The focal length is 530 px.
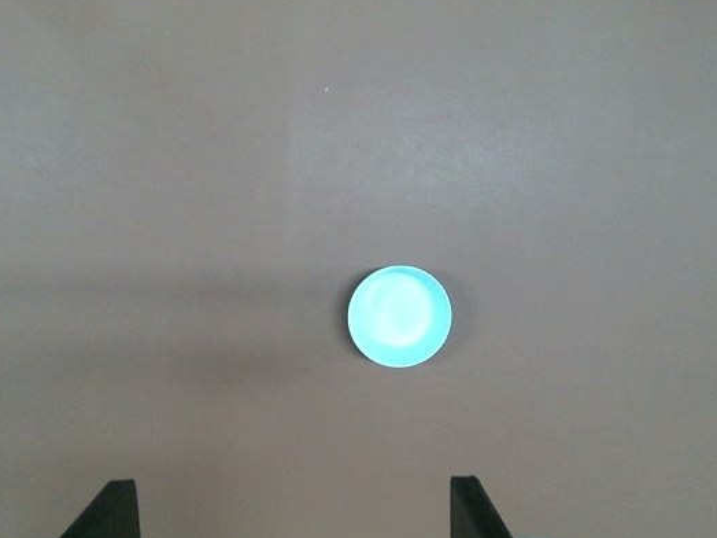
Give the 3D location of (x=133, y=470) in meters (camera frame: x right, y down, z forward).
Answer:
(-0.297, 0.265, 0.672)

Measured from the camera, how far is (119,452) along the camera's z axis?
0.669 meters

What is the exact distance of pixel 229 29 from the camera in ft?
2.029

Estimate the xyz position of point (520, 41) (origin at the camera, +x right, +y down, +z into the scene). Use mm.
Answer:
(185, -261, 630)

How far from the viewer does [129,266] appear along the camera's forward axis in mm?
644

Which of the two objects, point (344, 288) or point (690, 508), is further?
point (690, 508)

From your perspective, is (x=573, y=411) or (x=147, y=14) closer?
(x=147, y=14)

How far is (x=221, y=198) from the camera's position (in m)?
0.639

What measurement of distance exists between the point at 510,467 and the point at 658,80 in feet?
1.643

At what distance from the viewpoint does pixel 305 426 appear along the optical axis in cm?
67.2

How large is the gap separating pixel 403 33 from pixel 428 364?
39.5cm

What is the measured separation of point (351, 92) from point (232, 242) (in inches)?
8.94

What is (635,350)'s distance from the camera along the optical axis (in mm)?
675

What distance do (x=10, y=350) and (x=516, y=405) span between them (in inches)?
25.68

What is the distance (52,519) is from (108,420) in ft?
0.548

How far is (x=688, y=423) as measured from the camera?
687 mm

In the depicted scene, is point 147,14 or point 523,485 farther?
point 523,485

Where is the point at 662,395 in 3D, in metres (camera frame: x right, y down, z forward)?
(0.385, 0.161, 0.682)

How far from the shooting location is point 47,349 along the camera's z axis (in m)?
0.652

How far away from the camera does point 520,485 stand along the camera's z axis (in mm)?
690

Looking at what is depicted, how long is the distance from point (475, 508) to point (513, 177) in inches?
22.33
